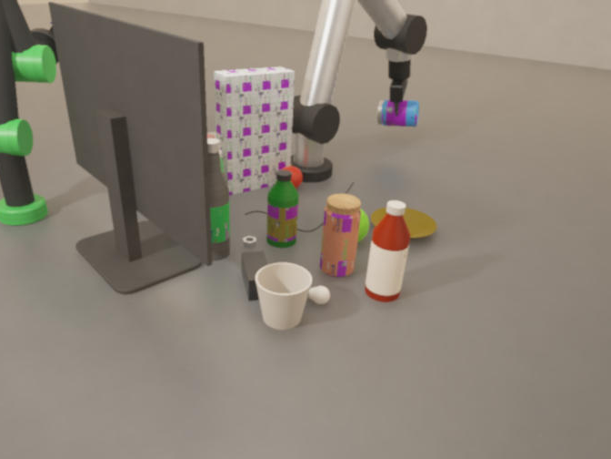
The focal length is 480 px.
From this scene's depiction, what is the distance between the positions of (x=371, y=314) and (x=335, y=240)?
146 mm

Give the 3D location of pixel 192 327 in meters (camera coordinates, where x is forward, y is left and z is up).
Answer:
(0.764, 0.179, -0.155)

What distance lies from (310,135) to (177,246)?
1.559 feet

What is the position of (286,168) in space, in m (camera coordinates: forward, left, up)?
(1.234, 0.047, 0.157)

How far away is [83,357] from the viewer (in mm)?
694

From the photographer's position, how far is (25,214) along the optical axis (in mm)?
1003

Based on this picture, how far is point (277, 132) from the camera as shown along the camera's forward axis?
1.21 meters

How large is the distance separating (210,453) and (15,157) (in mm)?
736

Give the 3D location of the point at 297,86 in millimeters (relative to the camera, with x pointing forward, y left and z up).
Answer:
(2349, 37, 699)

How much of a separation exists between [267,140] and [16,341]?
2.306ft

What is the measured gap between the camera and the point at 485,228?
1.13m

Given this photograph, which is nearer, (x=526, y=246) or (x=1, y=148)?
(x=1, y=148)

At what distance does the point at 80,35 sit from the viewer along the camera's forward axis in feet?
2.71

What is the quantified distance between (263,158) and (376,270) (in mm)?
513

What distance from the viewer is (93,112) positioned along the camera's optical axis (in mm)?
886

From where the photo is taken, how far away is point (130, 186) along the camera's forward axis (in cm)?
83.8

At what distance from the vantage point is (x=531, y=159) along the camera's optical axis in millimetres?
1585

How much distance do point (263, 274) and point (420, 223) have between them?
479 mm

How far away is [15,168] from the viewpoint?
0.97 m
